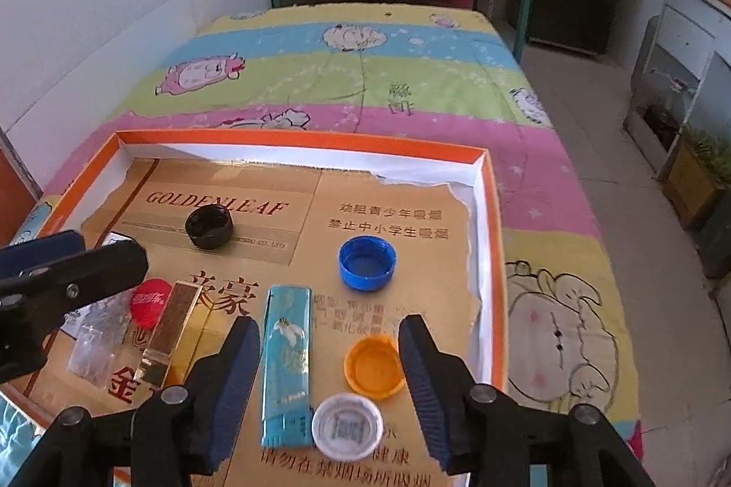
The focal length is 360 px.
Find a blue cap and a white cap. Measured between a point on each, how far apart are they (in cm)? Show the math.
Blue cap: pixel (366, 259), depth ≈ 20.1 cm
White cap: pixel (346, 421), depth ≈ 14.4 cm
Offset across the image ≈ 6.9 cm
Depth offset = 20.1 − 14.4 = 5.7 cm
Total distance = √(offset across the image² + depth offset²) = √(6.9² + 5.7²) = 8.9 cm
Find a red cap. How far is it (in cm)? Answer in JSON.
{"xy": [150, 298], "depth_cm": 18.3}
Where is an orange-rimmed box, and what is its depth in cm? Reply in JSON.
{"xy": [399, 160], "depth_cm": 23.7}
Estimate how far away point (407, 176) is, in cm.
24.3
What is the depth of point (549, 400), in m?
0.145
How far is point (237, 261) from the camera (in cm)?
21.0
